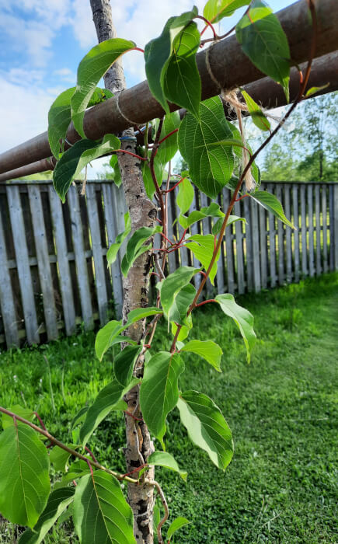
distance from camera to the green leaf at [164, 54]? 50.5 cm.
